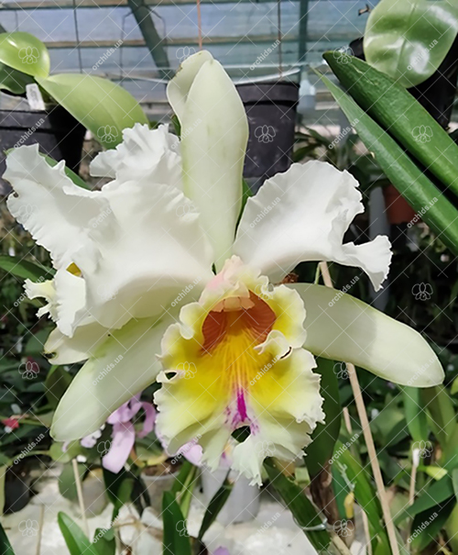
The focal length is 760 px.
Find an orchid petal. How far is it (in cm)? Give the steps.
Position in the image: (212, 145)
Endpoints: (201, 53), (223, 262)
Apparent size = √((223 - 201)² + (262 - 53)²) = 210 px
Physical size ≈ 7.6 cm
Depth = focal length × physical size / apparent size = 760 × 7.6 / 210 = 27.5 cm
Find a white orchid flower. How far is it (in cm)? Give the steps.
Position in the image: (206, 279)
Endpoints: (23, 147), (430, 385)
Apparent size = √((430 - 23)² + (385 - 147)²) = 471 px
Physical size ≈ 16.4 cm
Depth = focal length × physical size / apparent size = 760 × 16.4 / 471 = 26.5 cm
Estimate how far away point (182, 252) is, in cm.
26.8
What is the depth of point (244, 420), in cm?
25.9
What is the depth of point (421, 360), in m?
0.27
